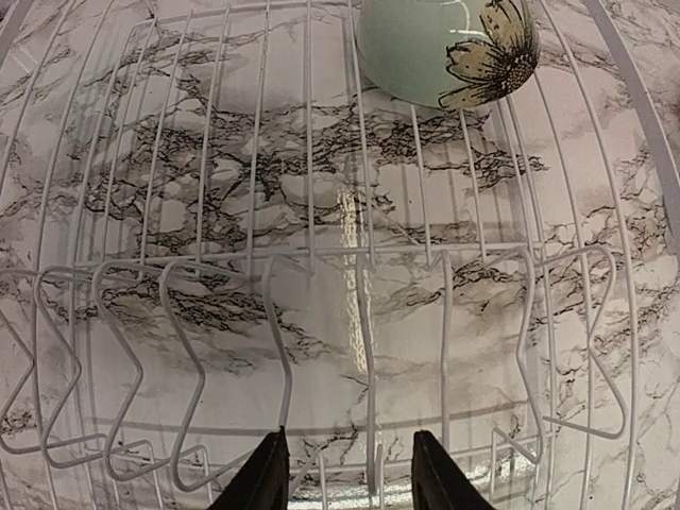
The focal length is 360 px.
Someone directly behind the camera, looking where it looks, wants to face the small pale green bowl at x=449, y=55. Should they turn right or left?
Right.

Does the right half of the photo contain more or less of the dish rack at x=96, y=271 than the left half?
Less.

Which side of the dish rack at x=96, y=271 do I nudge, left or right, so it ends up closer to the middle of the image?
Left.

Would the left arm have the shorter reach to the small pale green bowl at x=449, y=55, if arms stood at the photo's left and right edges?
No.

